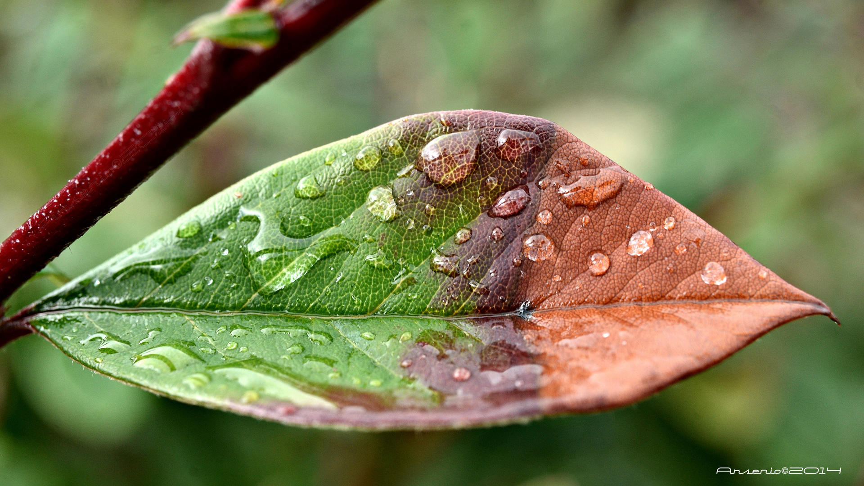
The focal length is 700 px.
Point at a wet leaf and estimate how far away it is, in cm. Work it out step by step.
Location: (421, 286)
Edge pixels: (29, 317), (815, 298)
Apparent size = √((815 - 29)² + (317 - 298)²) = 786 px
Real size ≈ 4.9 cm
Depth = focal length × real size / apparent size = 700 × 4.9 / 786 = 4.4 cm
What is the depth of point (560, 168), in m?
0.044
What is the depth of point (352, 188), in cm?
4.6
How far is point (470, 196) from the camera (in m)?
0.045
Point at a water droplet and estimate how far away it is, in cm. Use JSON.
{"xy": [592, 188], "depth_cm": 4.2}
